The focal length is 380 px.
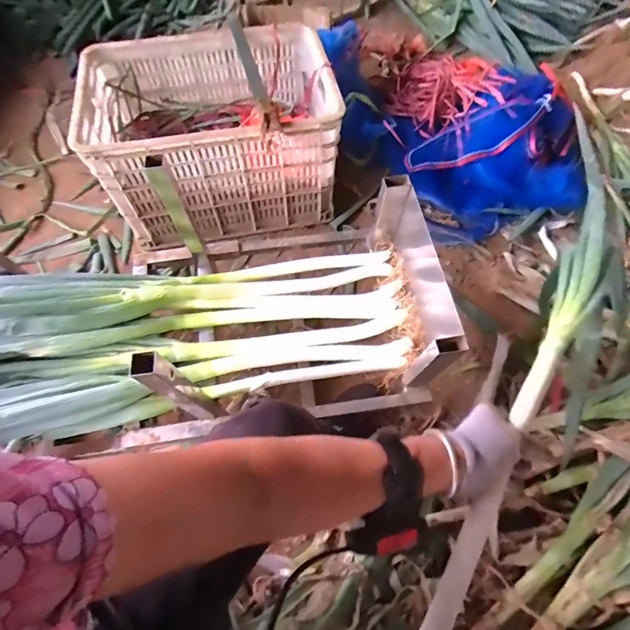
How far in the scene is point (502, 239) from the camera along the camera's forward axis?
3.139ft

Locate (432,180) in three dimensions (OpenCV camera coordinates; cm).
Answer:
(31.2, -35.6, 101.9)

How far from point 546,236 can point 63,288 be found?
1.052m

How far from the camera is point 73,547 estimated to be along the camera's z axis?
0.176m

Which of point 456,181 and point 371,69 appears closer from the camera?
point 456,181

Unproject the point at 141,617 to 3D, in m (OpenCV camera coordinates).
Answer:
(-0.145, 0.252, 0.321)

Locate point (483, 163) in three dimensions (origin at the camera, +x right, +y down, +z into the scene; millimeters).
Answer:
(439, -396, 1002)

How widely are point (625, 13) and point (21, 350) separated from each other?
69.29 inches

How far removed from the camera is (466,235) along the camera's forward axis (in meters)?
0.965

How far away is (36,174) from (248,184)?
2.007 ft

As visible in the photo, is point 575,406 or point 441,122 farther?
point 441,122

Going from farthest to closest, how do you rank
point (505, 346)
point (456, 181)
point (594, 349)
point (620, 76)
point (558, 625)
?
point (620, 76)
point (456, 181)
point (505, 346)
point (594, 349)
point (558, 625)

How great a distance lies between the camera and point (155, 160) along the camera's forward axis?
0.497m

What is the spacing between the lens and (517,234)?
3.166 feet

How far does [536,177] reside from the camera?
3.277 feet

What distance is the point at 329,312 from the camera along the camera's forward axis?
66.6cm

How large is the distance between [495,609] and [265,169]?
2.828 feet

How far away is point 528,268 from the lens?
0.910m

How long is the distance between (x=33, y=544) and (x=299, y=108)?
988mm

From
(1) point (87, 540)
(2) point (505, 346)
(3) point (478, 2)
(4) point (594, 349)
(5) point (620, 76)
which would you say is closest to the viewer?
(1) point (87, 540)

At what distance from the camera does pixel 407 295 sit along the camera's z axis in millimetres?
649

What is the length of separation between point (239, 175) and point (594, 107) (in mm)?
1128

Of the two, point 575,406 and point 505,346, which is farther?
point 505,346
